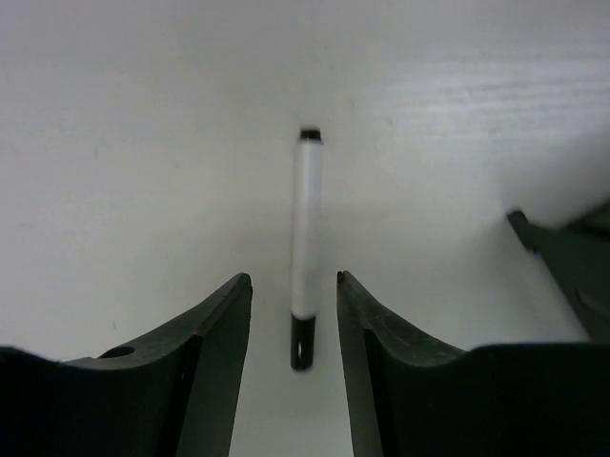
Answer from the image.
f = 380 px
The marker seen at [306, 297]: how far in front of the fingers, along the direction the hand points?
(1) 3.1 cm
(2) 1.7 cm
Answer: (2) 1.7 cm
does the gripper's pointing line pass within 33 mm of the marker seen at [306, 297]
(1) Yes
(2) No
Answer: (2) No
